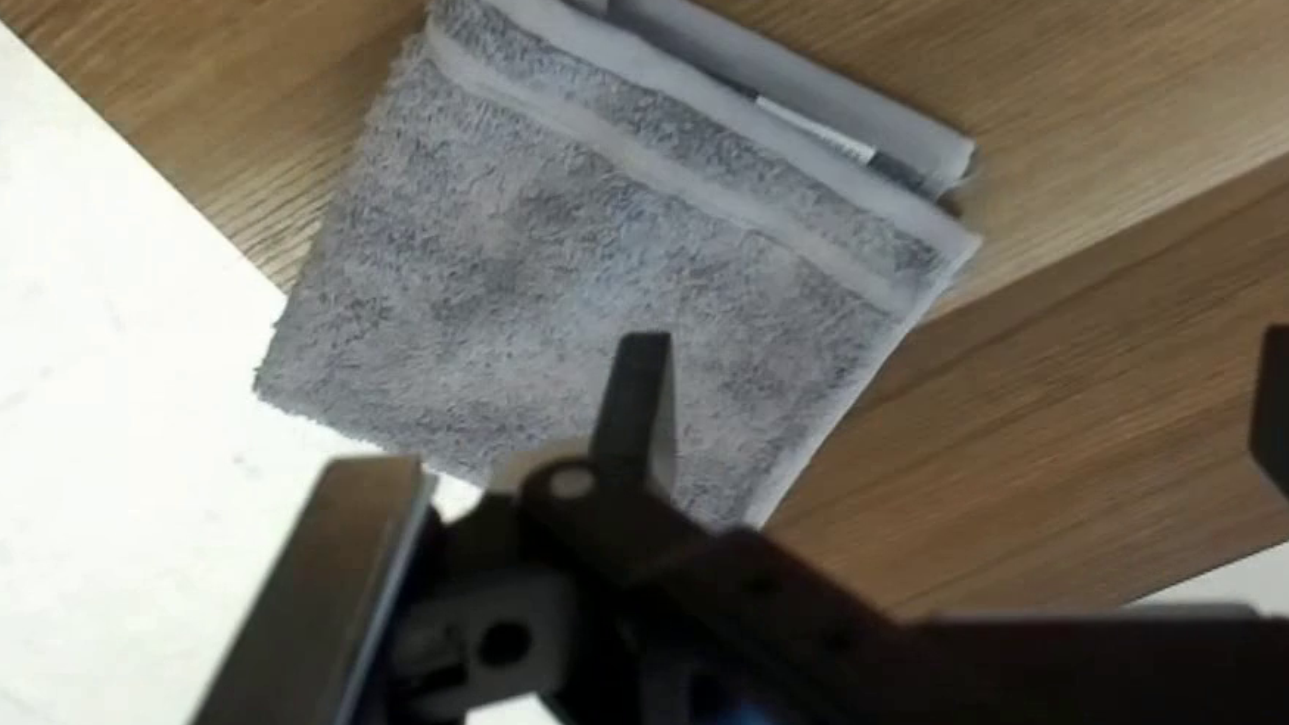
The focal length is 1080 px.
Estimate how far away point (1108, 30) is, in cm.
29.9
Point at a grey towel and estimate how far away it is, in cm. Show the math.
Location: (628, 174)
Edge pixels: (371, 114), (865, 382)
Apparent size = √((865 − 371)² + (382 − 114)²) = 562 px
Physical size ≈ 16.1 cm
Distance from the camera = focal length × physical size / apparent size = 1080 × 16.1 / 562 = 30.9 cm
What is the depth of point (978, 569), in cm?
41.5
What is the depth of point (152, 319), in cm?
102.1
